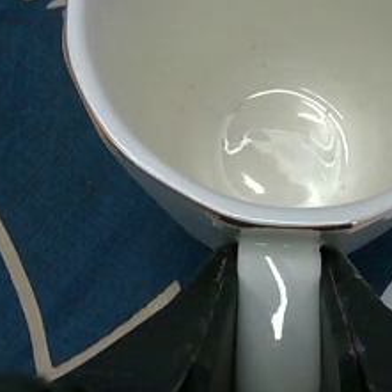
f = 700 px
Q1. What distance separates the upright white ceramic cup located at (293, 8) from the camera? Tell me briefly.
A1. 7 inches, roughly.

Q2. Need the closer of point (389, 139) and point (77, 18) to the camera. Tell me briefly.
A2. Point (77, 18), I think.

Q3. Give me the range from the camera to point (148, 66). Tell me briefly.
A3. Somewhere near 6 inches.

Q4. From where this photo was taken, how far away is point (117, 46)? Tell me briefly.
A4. I'd say 5 inches.

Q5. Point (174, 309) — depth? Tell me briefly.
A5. Estimated at 4 inches.

